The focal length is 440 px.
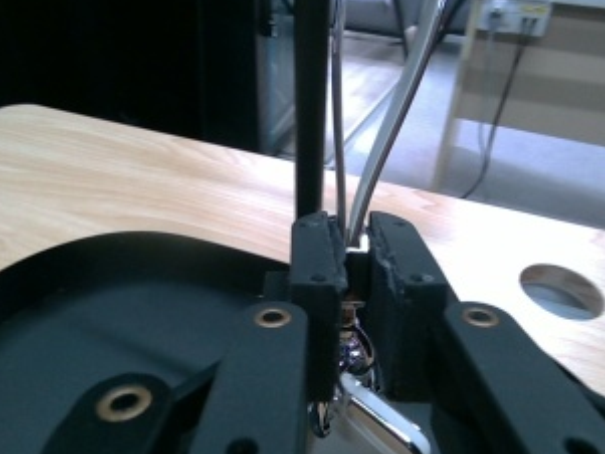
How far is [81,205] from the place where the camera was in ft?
1.096

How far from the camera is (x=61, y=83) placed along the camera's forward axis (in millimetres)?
1312

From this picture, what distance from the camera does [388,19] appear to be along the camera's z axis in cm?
301.4

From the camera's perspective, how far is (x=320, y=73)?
0.147 m

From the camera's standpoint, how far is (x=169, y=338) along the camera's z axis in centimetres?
22.9

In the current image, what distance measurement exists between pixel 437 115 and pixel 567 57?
3.745 ft

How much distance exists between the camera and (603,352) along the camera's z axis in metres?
0.226

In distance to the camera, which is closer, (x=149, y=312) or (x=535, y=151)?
(x=149, y=312)

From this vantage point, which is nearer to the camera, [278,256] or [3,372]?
[3,372]

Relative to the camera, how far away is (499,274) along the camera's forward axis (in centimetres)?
27.4

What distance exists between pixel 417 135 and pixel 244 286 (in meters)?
1.925

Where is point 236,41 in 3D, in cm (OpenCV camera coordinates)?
(-19.7, -55.7, 131.0)

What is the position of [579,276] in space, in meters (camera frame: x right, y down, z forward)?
(0.179, 0.032, 0.275)

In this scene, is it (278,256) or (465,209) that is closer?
(278,256)

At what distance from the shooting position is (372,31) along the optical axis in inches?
120.93

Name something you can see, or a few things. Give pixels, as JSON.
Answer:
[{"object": "metal carabiner", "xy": [372, 412]}]

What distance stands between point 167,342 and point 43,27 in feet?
4.397

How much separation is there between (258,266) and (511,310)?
148 millimetres
